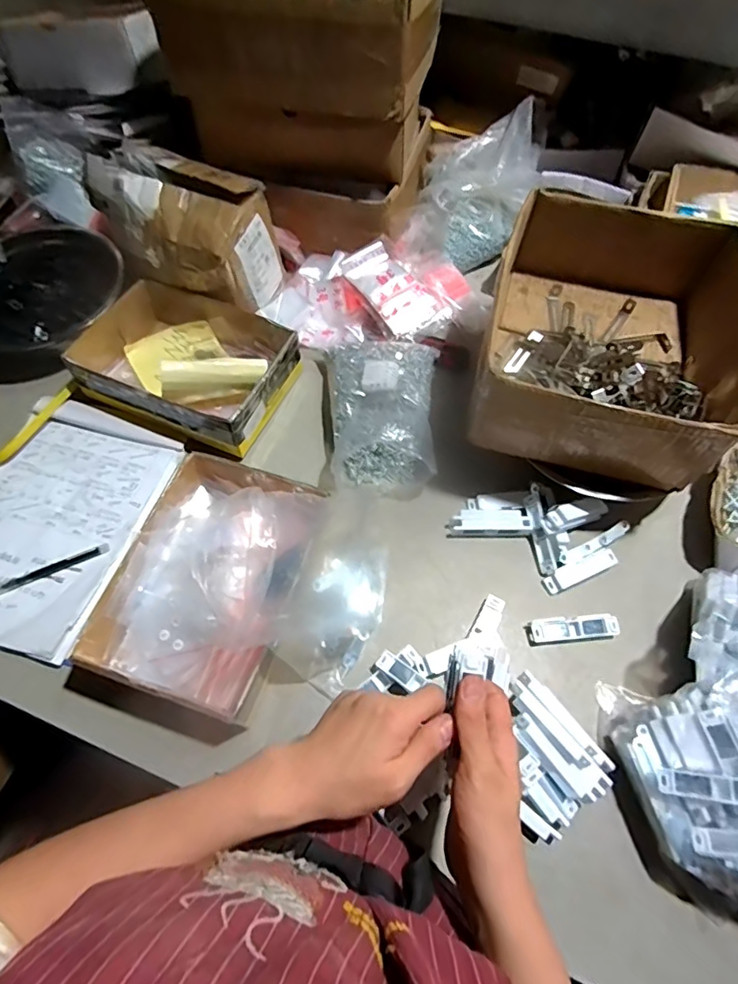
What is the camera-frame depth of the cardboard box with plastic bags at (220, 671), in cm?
54.9
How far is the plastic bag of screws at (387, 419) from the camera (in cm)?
67.3
